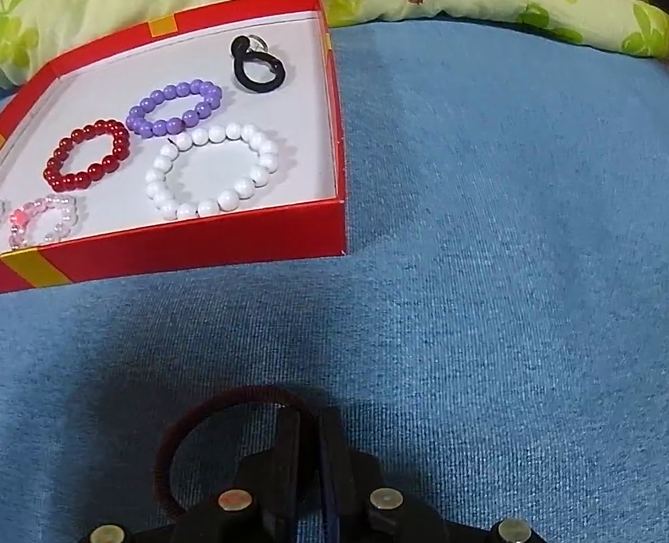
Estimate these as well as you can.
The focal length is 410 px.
Out of pixel [444, 498] and pixel [135, 373], closest to the camera is pixel [444, 498].
Out of pixel [560, 501] and pixel [338, 172], the one further from the camera is pixel [338, 172].
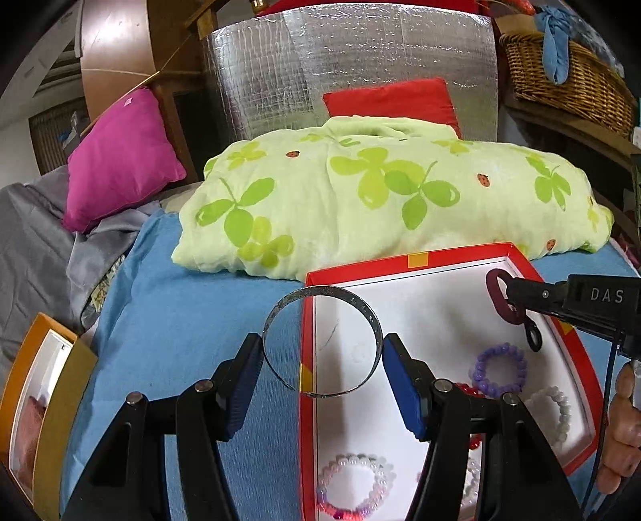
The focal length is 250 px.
Out of pixel [363, 140] and pixel [481, 102], closest to the camera is pixel [363, 140].
Out of the blue bed cover located at [192, 312] and the shallow red-edged white box located at [441, 256], the one further from the camera is the blue bed cover.
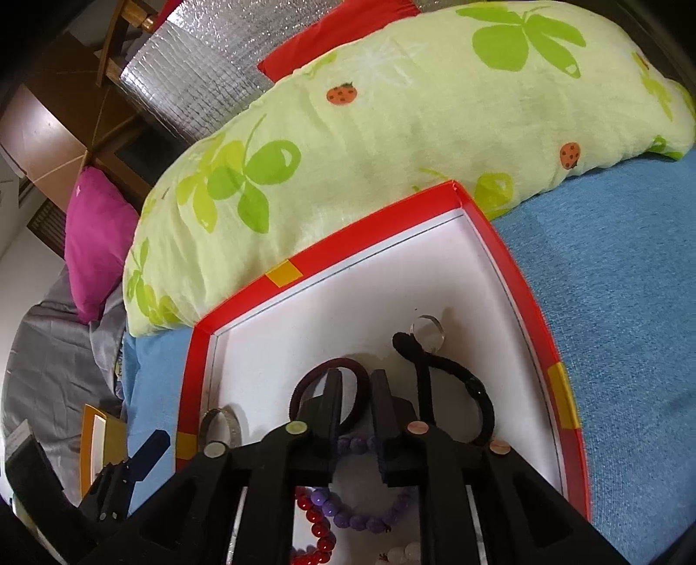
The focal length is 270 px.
Out of pixel [455, 319] and pixel [419, 274], closest to the camera is pixel [455, 319].
Out of pixel [493, 406] and pixel [298, 121], the one further from the camera is pixel [298, 121].
